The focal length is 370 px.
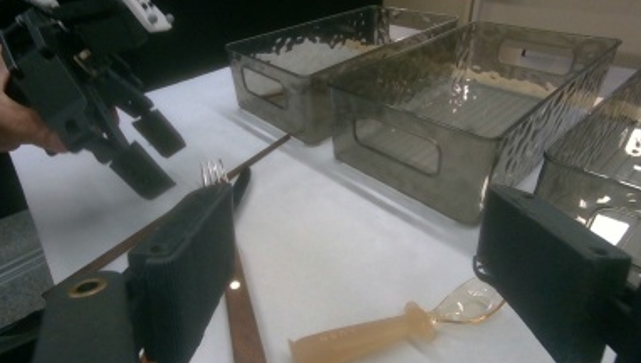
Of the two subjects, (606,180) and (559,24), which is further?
(559,24)

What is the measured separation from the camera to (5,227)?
1296mm

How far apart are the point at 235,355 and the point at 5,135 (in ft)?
0.71

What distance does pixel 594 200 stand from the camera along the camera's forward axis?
0.630ft

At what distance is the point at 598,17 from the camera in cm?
124.0

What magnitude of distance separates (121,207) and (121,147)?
0.10m

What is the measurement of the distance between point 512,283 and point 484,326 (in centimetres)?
14.0

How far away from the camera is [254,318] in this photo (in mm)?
212

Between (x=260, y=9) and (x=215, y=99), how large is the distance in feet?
2.09

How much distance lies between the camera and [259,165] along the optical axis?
0.36 m

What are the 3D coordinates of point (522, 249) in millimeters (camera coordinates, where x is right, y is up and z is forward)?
(48, -16, 85)

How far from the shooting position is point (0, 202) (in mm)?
1180

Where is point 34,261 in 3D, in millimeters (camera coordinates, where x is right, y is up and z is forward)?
(-927, -258, 1181)

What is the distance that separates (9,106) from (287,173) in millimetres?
207

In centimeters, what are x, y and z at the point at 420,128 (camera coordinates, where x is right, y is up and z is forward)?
(7.0, 3.7, 25.6)

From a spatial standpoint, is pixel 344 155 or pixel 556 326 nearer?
pixel 556 326

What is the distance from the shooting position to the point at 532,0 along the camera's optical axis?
4.388 feet

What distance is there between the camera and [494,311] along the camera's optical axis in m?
0.21

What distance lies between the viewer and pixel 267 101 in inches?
15.70

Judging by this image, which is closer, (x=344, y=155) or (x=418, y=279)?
(x=418, y=279)

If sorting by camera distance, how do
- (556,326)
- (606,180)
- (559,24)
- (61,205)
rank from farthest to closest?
(559,24)
(61,205)
(606,180)
(556,326)

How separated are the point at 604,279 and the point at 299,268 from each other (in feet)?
0.66

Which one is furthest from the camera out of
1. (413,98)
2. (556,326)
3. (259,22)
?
(259,22)
